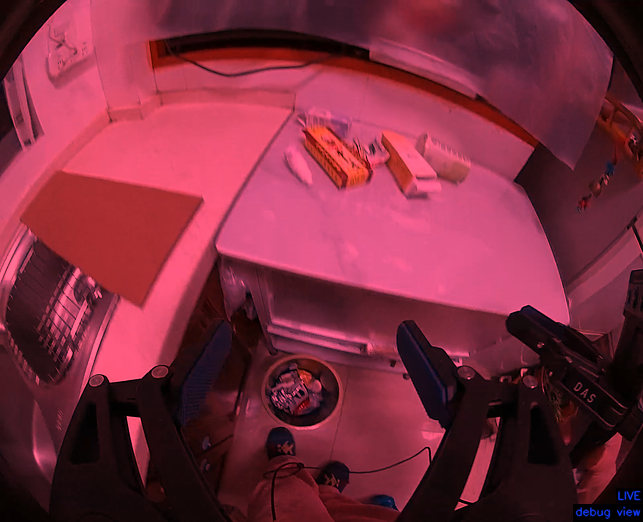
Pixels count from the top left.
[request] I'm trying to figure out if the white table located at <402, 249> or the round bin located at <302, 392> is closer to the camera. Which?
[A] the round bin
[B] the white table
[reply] B
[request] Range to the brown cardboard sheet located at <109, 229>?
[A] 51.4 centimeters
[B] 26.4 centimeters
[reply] B
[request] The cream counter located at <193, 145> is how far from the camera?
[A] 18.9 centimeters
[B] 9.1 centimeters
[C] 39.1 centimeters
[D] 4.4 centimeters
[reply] C
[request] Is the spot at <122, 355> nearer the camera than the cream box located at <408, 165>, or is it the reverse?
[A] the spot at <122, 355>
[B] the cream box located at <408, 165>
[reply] A
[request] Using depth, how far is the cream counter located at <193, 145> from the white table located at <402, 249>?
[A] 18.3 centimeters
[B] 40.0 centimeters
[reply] B
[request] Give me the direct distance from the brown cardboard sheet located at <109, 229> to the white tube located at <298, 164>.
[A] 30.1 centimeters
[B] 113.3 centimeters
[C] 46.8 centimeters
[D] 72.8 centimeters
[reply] A
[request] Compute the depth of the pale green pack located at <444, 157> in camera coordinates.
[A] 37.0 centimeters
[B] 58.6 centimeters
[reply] A
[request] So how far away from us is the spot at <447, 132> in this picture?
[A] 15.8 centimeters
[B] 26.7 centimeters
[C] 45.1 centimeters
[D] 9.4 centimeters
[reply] C
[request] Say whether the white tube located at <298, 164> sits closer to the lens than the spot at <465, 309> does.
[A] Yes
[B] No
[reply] B
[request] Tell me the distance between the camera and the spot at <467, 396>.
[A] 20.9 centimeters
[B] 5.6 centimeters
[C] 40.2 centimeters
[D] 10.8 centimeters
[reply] B
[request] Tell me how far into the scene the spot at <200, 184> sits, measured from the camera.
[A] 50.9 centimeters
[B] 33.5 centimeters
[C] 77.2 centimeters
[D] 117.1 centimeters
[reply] B
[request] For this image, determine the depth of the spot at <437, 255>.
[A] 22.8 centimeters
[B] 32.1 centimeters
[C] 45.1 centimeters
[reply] B
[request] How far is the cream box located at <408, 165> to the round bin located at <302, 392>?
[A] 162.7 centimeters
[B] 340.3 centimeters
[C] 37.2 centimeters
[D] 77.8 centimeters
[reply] D
